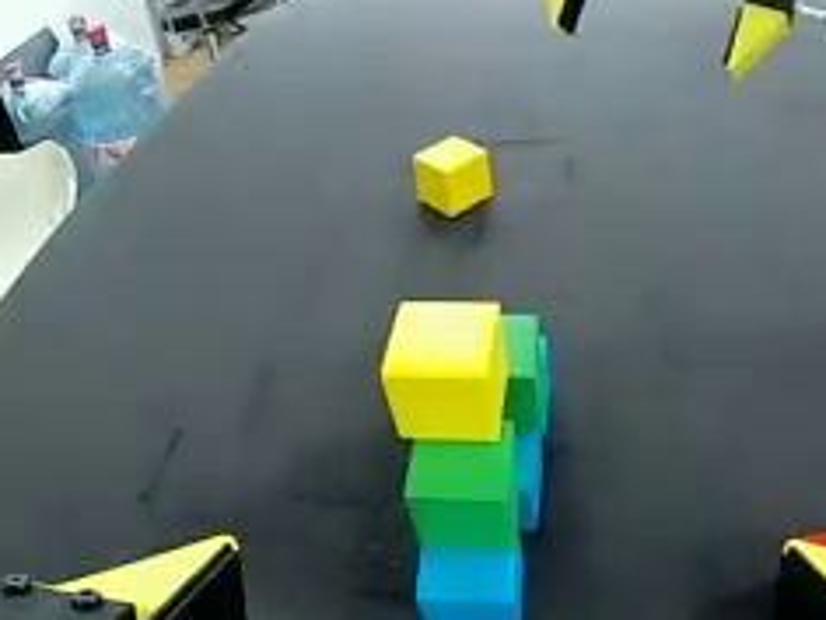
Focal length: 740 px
Question: how far between the yellow cube at column 446, row 369 and the green cube at column 460, row 492
Round it. Say it as you would aloud.
Answer: Four centimetres

Question: How broad is the green cube at column 460, row 492? Round it. Say it as you would aloud.
Answer: Three centimetres

